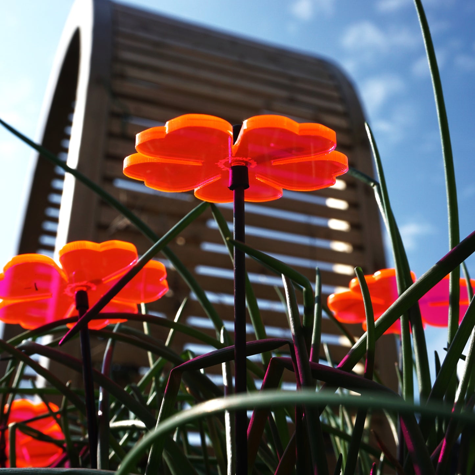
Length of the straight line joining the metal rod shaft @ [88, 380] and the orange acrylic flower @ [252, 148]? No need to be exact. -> That's roughly 117 millimeters.
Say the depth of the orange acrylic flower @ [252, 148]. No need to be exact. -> It's roughly 310 millimeters from the lens.
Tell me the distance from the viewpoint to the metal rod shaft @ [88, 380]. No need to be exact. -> I'd say 323 millimeters.
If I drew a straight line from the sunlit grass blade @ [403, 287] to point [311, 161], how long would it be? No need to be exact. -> My estimate is 71 millimeters.
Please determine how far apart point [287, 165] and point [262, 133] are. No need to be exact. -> Approximately 35 millimeters.
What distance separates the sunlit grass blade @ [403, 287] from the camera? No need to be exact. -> Somewhere near 344 millimeters.
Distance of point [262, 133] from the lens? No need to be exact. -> The depth is 301 millimeters.
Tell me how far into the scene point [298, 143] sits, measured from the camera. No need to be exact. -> 311 millimeters, roughly.
